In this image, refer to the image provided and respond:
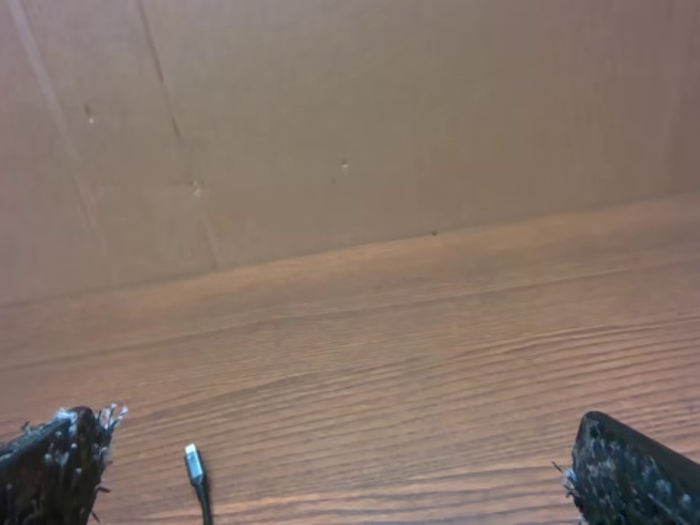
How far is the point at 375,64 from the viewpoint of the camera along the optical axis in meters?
0.552

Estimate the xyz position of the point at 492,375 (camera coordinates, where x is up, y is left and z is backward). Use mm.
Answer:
(-89, -112, -372)

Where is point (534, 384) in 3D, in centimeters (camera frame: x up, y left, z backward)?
(-9.2, -13.9, -35.7)

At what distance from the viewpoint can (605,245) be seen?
0.530m

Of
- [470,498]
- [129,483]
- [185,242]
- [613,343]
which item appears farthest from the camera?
[185,242]

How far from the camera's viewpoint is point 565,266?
1.658ft

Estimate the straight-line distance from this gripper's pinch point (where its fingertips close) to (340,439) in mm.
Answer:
260

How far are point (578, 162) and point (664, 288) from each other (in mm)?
227

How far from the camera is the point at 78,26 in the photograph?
1.718ft

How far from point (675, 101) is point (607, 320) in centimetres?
35.0

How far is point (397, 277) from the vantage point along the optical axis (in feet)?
1.780

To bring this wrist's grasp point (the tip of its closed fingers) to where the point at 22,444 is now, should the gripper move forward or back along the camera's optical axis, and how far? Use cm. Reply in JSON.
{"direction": "back", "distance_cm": 2.2}

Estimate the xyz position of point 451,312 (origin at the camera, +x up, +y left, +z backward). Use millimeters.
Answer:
(-49, -98, -460)

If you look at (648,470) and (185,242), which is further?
(185,242)

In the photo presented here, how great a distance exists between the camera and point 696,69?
0.566 meters

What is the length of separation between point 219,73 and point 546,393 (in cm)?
47.9

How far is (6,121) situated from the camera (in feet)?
1.843

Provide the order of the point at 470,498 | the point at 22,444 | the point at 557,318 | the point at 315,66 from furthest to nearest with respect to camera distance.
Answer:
the point at 315,66
the point at 557,318
the point at 470,498
the point at 22,444

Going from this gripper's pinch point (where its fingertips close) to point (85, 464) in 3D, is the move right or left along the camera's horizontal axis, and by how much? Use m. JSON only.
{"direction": "left", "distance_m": 0.048}

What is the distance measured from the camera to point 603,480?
3.39 inches

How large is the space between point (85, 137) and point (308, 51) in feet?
0.960

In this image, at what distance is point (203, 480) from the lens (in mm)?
317

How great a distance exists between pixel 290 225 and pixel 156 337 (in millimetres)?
220

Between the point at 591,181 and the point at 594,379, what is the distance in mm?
358

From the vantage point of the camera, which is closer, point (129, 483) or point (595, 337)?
point (129, 483)

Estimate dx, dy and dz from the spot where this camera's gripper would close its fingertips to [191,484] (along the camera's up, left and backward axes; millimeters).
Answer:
(-118, 108, -228)

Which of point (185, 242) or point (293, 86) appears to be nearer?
point (293, 86)
